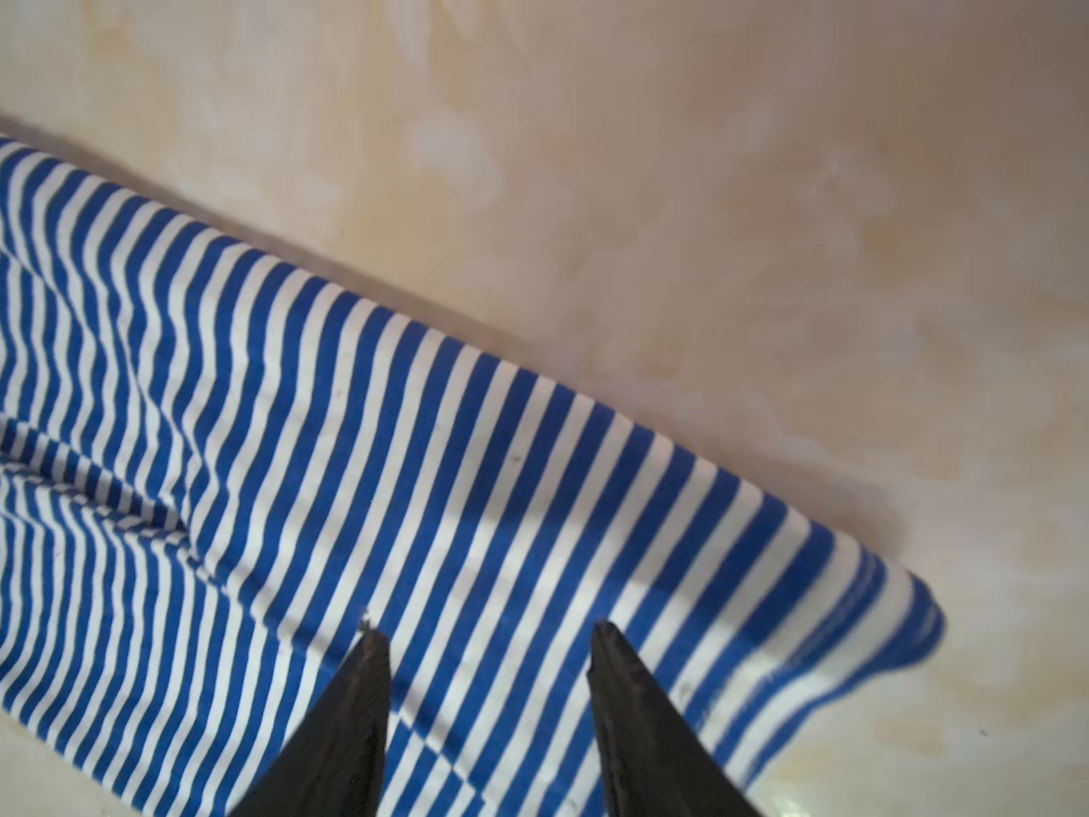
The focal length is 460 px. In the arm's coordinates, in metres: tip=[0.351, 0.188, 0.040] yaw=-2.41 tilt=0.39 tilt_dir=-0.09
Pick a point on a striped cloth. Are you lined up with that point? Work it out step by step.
Striped cloth: at (182, 463)
Spot straight below the gripper: (523, 587)
Gap right in the image ≈ -0.110 m
Gap up in the image ≈ 0.021 m
Image right, in the arm's axes = (cos(yaw), sin(yaw)) = (cos(-2.41), sin(-2.41)) = (-0.744, -0.668)
Image up, in the arm's axes = (-sin(yaw), cos(yaw)) = (0.668, -0.744)
Move = gap right × image right + gap up × image up = -0.110 × (-0.744, -0.668) + 0.021 × (0.668, -0.744) = (0.096, 0.058) m
Goal = tip + move = (0.351, 0.188) + (0.096, 0.058) = (0.447, 0.246) m
Length of the move = √(0.096² + 0.058²) = 0.112 m
Lined up (within 0.02 m)? 0.112 ≥ 0.02, so no
